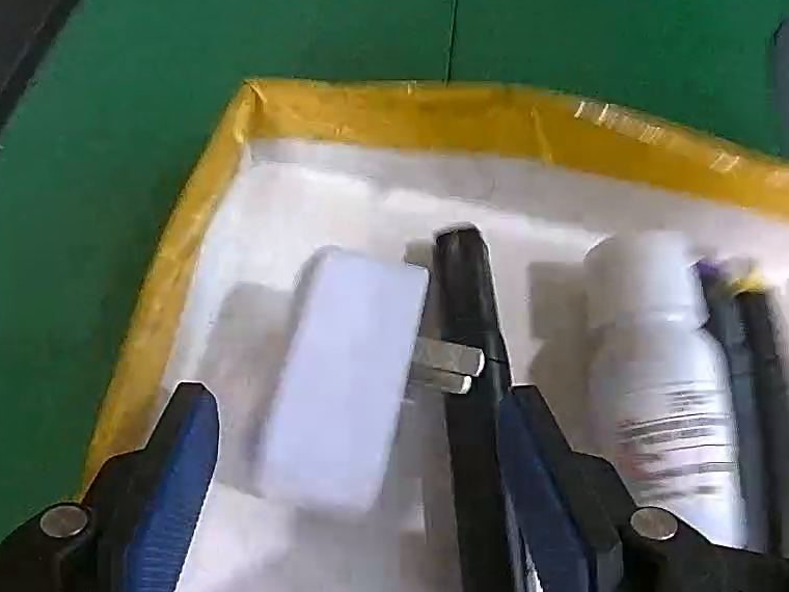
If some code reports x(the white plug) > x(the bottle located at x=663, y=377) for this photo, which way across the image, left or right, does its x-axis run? left
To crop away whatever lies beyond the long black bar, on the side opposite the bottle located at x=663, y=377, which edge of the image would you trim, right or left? left
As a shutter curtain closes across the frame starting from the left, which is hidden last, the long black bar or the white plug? the long black bar
